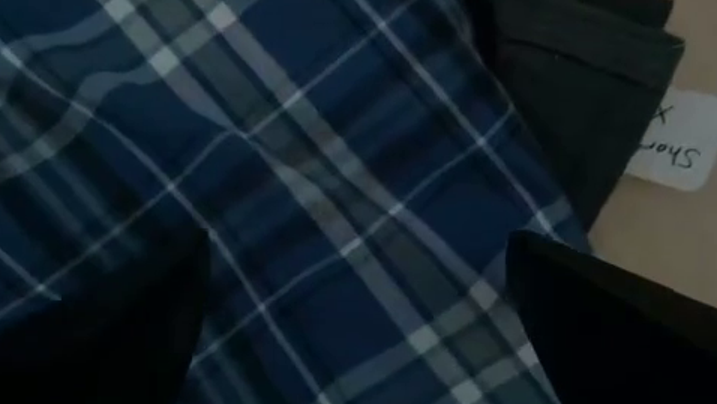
fingertips—the small white label located at (681, 140) distance? Use inches. Roughly is fine. Answer: 6in.
